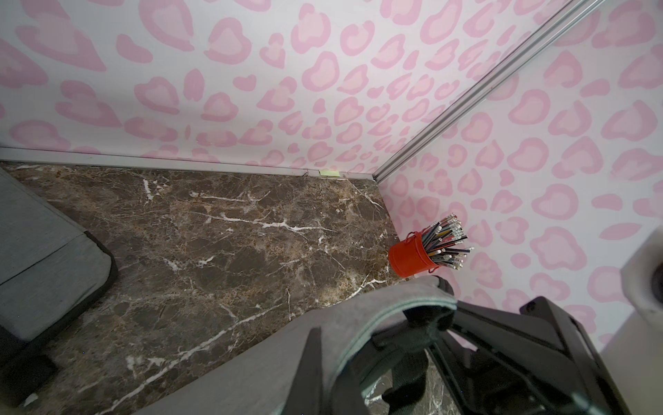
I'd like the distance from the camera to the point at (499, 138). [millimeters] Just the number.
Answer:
571
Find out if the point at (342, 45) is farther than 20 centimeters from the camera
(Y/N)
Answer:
Y
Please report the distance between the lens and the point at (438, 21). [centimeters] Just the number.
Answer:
40.1
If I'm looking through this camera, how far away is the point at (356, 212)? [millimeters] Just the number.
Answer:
671
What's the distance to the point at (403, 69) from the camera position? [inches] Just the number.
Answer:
18.4
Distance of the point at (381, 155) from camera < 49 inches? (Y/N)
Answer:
Y
